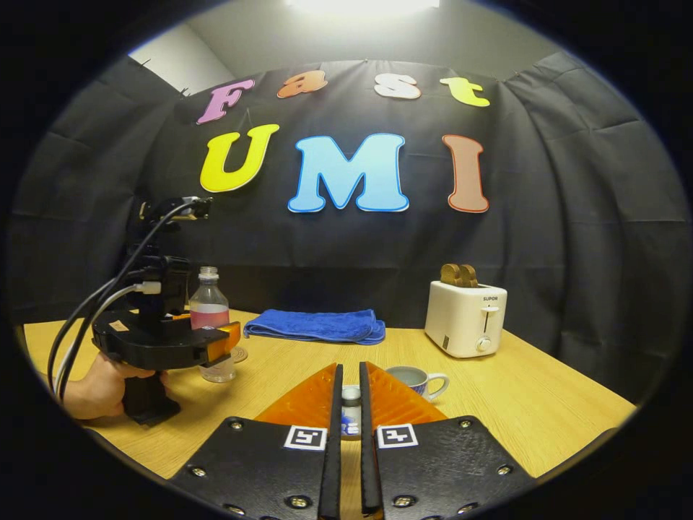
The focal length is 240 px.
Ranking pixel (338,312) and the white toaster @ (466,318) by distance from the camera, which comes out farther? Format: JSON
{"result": "pixel (338,312)"}
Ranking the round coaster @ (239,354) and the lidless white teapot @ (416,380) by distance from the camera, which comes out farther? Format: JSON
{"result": "round coaster"}
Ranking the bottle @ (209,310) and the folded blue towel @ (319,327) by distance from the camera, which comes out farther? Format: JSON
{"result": "folded blue towel"}
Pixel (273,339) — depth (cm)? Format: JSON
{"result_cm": 50.2}
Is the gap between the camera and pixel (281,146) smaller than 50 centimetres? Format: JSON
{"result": false}
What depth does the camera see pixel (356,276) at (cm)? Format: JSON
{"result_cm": 64.4}
